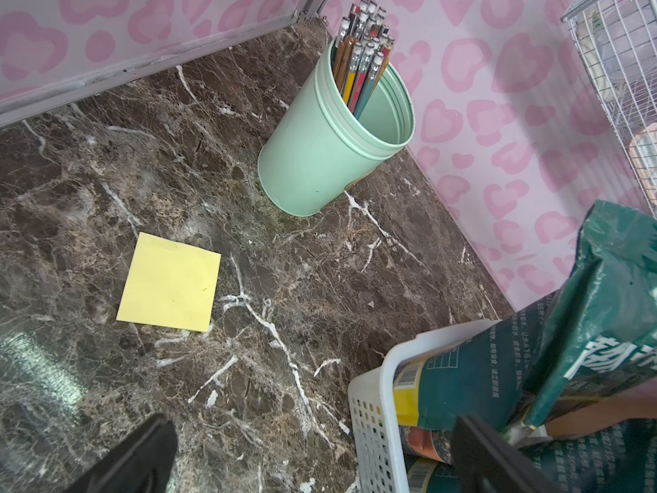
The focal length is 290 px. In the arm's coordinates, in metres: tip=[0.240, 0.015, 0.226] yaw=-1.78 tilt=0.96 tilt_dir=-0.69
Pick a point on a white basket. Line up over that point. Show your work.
White basket: pixel (383, 473)
Going straight down, the gripper lands at: (182, 395)
Offset right in the image ~ 0.176 m
Offset up in the image ~ -0.068 m
Image right, in the arm's axes = (cos(yaw), sin(yaw)) = (cos(-1.78), sin(-1.78)) = (-0.208, -0.978)
Image up, in the arm's axes = (-sin(yaw), cos(yaw)) = (0.978, -0.208)
Move = offset right * image right + offset up * image up = 0.176 * (-0.208, -0.978) + (-0.068) * (0.978, -0.208) = (-0.103, -0.158) m
Goal = tip + move = (0.240, 0.015) + (-0.103, -0.158) = (0.137, -0.143) m
Length of the move = sqrt((-0.103)**2 + (-0.158)**2) = 0.189 m
Lined up already (within 0.02 m)? 0.189 >= 0.02, so no
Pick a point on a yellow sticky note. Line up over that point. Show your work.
Yellow sticky note: pixel (172, 276)
Going straight down, the gripper lands at: (182, 395)
Offset right in the image ~ -0.024 m
Offset up in the image ~ 0.099 m
Image right, in the arm's axes = (cos(yaw), sin(yaw)) = (cos(-1.78), sin(-1.78)) = (-0.208, -0.978)
Image up, in the arm's axes = (-sin(yaw), cos(yaw)) = (0.978, -0.208)
Move = offset right * image right + offset up * image up = -0.024 * (-0.208, -0.978) + 0.099 * (0.978, -0.208) = (0.102, 0.003) m
Goal = tip + move = (0.240, 0.015) + (0.102, 0.003) = (0.342, 0.018) m
Length of the move = sqrt(0.102**2 + 0.003**2) = 0.102 m
Lined up already (within 0.02 m)? 0.102 >= 0.02, so no
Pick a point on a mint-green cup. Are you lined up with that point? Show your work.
Mint-green cup: pixel (324, 148)
Going straight down, the gripper lands at: (182, 395)
Offset right in the image ~ 0.076 m
Offset up in the image ~ 0.204 m
Image right, in the arm's axes = (cos(yaw), sin(yaw)) = (cos(-1.78), sin(-1.78)) = (-0.208, -0.978)
Image up, in the arm's axes = (-sin(yaw), cos(yaw)) = (0.978, -0.208)
Move = offset right * image right + offset up * image up = 0.076 * (-0.208, -0.978) + 0.204 * (0.978, -0.208) = (0.184, -0.117) m
Goal = tip + move = (0.240, 0.015) + (0.184, -0.117) = (0.424, -0.102) m
Length of the move = sqrt(0.184**2 + (-0.117)**2) = 0.218 m
Lined up (within 0.02 m)? 0.218 >= 0.02, so no
